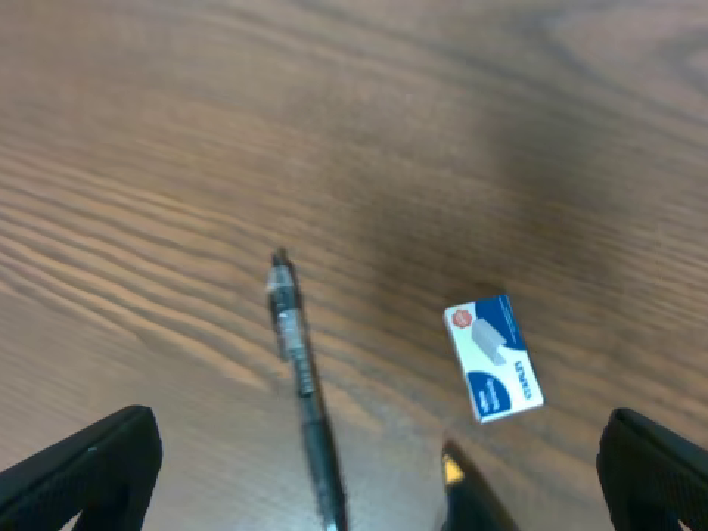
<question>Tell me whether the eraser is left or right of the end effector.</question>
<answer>Right.</answer>
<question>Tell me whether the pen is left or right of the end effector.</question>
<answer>Left.</answer>
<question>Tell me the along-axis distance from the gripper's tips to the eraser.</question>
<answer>Around 117 mm.</answer>
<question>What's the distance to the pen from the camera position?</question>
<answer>Around 244 mm.</answer>
